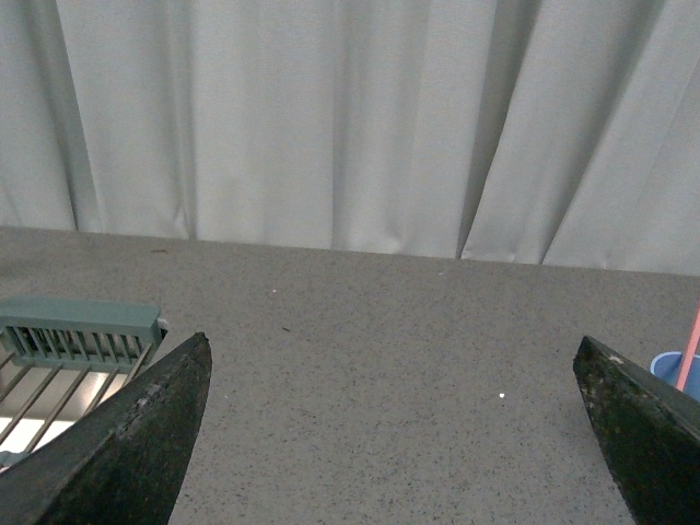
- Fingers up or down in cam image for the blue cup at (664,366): Down.
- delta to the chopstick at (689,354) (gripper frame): Right by 0.251 m, down by 0.153 m and forward by 0.176 m.
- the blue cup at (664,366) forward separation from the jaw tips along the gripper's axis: 0.183 m.
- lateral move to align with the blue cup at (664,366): Right by 0.243 m.
